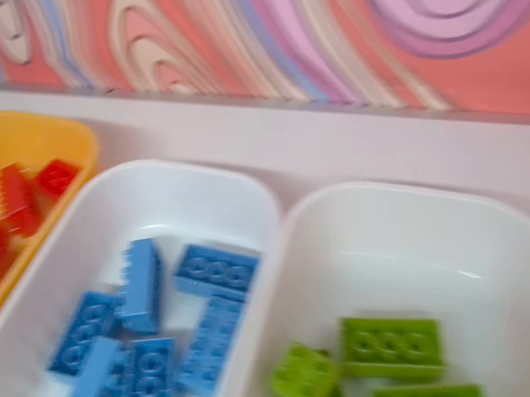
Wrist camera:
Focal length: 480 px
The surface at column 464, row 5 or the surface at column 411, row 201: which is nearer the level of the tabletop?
the surface at column 411, row 201
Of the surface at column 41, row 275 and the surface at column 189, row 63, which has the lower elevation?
the surface at column 189, row 63
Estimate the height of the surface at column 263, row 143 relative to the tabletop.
0.0 inches
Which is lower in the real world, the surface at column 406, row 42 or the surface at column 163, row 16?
the surface at column 406, row 42
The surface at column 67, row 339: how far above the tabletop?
1.0 inches
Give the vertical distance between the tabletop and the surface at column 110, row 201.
1.9 inches
